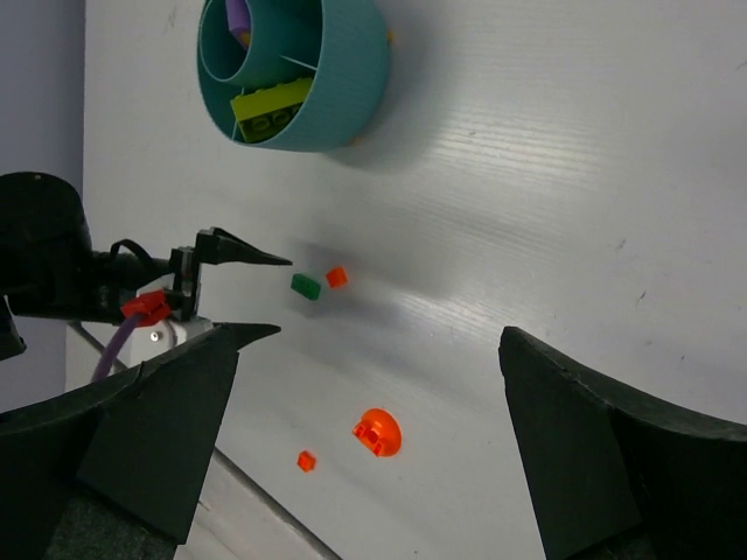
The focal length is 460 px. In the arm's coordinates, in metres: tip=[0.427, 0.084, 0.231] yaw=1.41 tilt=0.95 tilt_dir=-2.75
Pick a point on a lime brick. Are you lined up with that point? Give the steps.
Lime brick: pixel (271, 104)
Spot straight below the gripper: (560, 275)
Offset right in the image ~ -0.187 m
Offset up in the image ~ 0.126 m
Image right, in the arm's axes = (cos(yaw), sin(yaw)) = (cos(1.41), sin(1.41)) = (0.160, 0.987)
Image up, in the arm's axes = (-sin(yaw), cos(yaw)) = (-0.987, 0.160)
Move = offset right * image right + offset up * image up = -0.187 * (0.160, 0.987) + 0.126 * (-0.987, 0.160) = (-0.154, -0.164) m
Target = tip + move = (0.427, 0.084) + (-0.154, -0.164) = (0.273, -0.080) m
Length of the move = sqrt((-0.154)**2 + (-0.164)**2) = 0.225 m
Lined up (within 0.02 m)? 0.225 >= 0.02, so no
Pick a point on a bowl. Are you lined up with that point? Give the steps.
Bowl: pixel (351, 82)
Spot straight below the gripper: (560, 275)
Offset right in the image ~ -0.141 m
Offset up in the image ~ 0.142 m
Image right, in the arm's axes = (cos(yaw), sin(yaw)) = (cos(1.41), sin(1.41)) = (0.160, 0.987)
Image up, in the arm's axes = (-sin(yaw), cos(yaw)) = (-0.987, 0.160)
Move = offset right * image right + offset up * image up = -0.141 * (0.160, 0.987) + 0.142 * (-0.987, 0.160) = (-0.163, -0.116) m
Target = tip + move = (0.427, 0.084) + (-0.163, -0.116) = (0.264, -0.032) m
Length of the move = sqrt((-0.163)**2 + (-0.116)**2) = 0.200 m
Lined up (within 0.02 m)? 0.200 >= 0.02, so no
